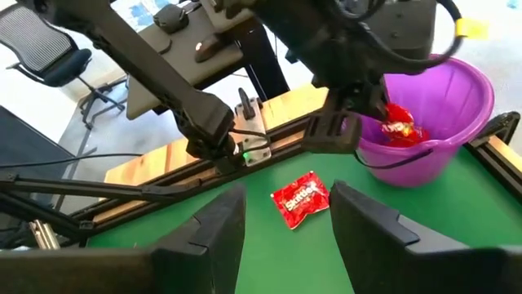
If the gripper heads right from where it is now, is it moving away from the purple bucket located at (446, 95)?
a) No
b) Yes
a
In the photo, does the purple bucket located at (446, 95) lie right or left of the red candy packet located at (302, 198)?
a) right
b) left
a
If the robot picked up the red candy packet and carried it over to the purple bucket located at (446, 95), would it move up or down in the image?
a) up
b) down
a
